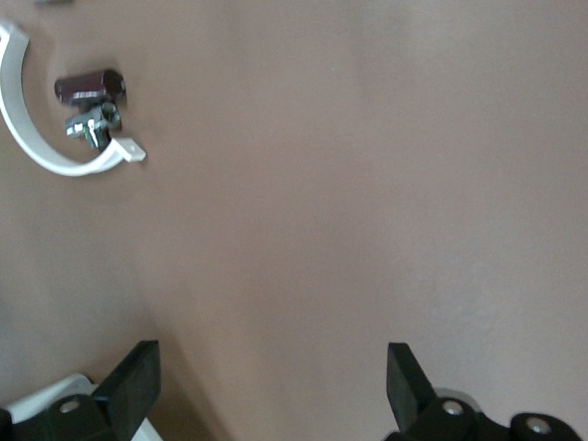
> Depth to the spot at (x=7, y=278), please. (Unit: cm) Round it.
The spot at (x=7, y=278) sits about 51 cm away.
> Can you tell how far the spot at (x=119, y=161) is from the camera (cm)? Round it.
That's 41 cm.
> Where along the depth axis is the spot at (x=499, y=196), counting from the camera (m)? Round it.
It's 0.32 m away.
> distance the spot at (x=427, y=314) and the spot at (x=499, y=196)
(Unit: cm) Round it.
I'd say 13 cm.
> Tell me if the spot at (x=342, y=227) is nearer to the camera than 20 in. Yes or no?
Yes
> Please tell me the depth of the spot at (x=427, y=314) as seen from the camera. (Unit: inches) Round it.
Depth: 14 in.
